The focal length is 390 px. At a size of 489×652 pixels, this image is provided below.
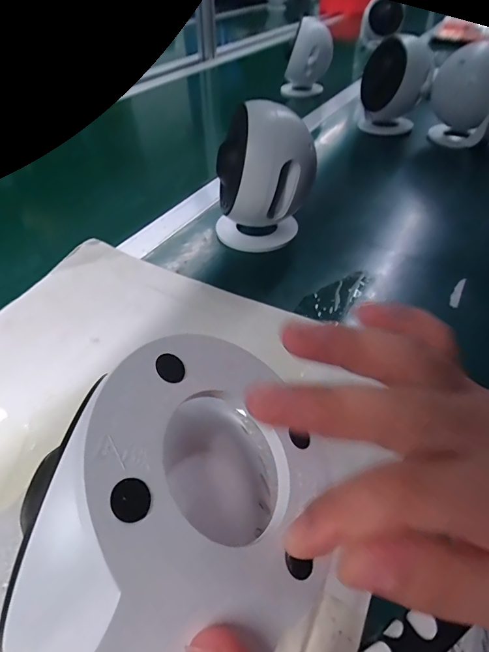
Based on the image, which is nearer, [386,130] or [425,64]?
[425,64]

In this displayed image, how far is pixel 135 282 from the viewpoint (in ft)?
1.236

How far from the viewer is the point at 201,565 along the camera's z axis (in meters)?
0.105

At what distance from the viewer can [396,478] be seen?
0.111 metres

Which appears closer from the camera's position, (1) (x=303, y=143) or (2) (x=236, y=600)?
(2) (x=236, y=600)

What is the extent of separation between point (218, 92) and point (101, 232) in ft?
2.050

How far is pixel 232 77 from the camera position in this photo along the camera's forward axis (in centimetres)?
104.8

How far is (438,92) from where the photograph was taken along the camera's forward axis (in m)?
0.595

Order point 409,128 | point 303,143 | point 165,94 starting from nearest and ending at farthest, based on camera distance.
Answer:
point 303,143 < point 409,128 < point 165,94

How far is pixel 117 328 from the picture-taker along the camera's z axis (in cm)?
33.8

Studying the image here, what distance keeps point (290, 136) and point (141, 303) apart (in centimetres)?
20.2

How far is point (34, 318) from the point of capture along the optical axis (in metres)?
0.344

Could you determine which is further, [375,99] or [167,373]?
[375,99]

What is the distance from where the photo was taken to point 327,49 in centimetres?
75.9

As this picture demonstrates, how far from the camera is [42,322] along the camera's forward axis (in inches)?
13.44

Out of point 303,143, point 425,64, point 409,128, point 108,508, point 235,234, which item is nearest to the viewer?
point 108,508

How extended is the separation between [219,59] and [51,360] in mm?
1020

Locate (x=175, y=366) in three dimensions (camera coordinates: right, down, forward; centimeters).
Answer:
(-2.3, 1.4, 13.3)

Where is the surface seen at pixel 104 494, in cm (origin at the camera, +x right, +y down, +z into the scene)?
(-3.5, 4.2, 9.8)

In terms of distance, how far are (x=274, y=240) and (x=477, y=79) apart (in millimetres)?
380

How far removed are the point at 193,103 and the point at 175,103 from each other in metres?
0.057

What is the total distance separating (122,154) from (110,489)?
4.573ft

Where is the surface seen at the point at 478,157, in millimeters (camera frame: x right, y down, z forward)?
(357, -257, 603)
